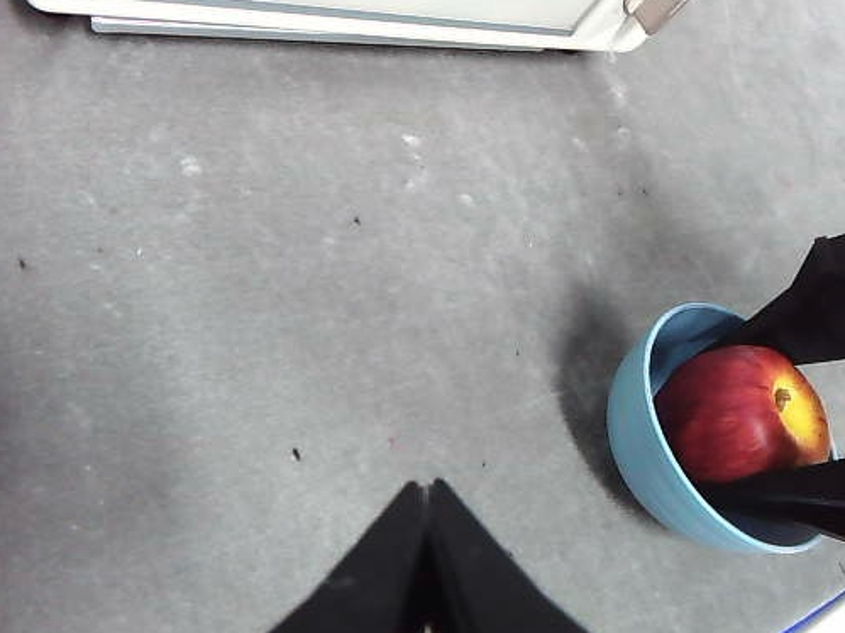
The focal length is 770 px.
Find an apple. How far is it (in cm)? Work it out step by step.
Pixel: (740, 412)
Endpoints: (727, 346), (753, 473)
Span in pixels = sqrt((753 - 727)**2 + (473 - 346)**2) = 130 px
True span ~ 5.8 cm
Distance from the camera = focal length * true span / span in pixels = 770 * 5.8 / 130 = 34.4 cm
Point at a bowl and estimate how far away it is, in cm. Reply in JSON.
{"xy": [691, 327], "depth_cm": 39.0}
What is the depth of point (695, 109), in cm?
58.2
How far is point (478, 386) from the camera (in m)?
0.369
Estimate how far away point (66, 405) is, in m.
0.278
